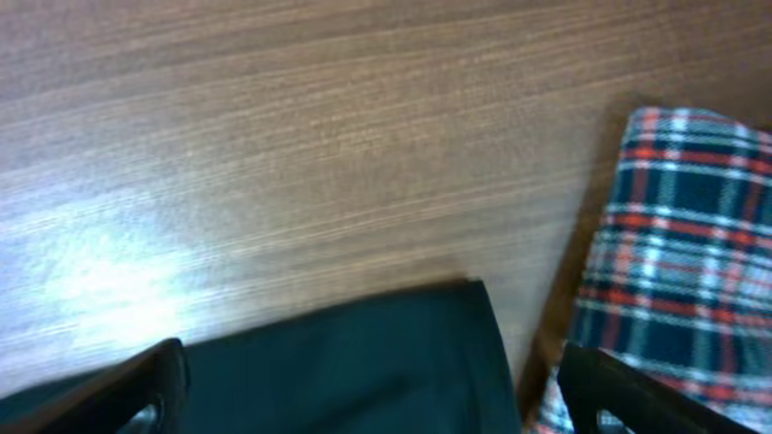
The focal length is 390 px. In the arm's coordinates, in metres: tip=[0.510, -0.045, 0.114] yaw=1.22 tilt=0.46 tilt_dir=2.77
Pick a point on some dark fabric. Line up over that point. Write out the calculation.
Dark fabric: pixel (387, 363)
Going straight down, the gripper lands at: (380, 286)
Gap right in the picture ≈ 0.005 m
Gap up in the picture ≈ -0.042 m
Picture right, in the arm's axes = (cos(yaw), sin(yaw)) = (cos(1.22), sin(1.22)) = (0.344, 0.939)
Picture up, in the arm's axes = (-sin(yaw), cos(yaw)) = (-0.939, 0.344)
Move = gap right × picture right + gap up × picture up = 0.005 × (0.344, 0.939) + (-0.042) × (-0.939, 0.344) = (0.041, -0.010) m
New position = tip + move = (0.510, -0.045) + (0.041, -0.010) = (0.551, -0.055) m
Distance to move = √(0.041² + (-0.010)²) = 0.042 m
Lined up to begin with (within 0.02 m)? 0.042 ≥ 0.02, so no
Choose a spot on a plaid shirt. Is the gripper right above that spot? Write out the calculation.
Plaid shirt: pixel (673, 309)
Going straight down, the gripper lands at: (380, 286)
Gap right in the picture ≈ 0.139 m
Gap up in the picture ≈ -0.005 m
Picture right, in the arm's axes = (cos(yaw), sin(yaw)) = (cos(1.22), sin(1.22)) = (0.344, 0.939)
Picture up, in the arm's axes = (-sin(yaw), cos(yaw)) = (-0.939, 0.344)
Move = gap right × picture right + gap up × picture up = 0.139 × (0.344, 0.939) + (-0.005) × (-0.939, 0.344) = (0.053, 0.129) m
New position = tip + move = (0.510, -0.045) + (0.053, 0.129) = (0.563, 0.084) m
Distance to move = √(0.053² + 0.129²) = 0.139 m
Lined up (within 0.02 m)? 0.139 ≥ 0.02, so no
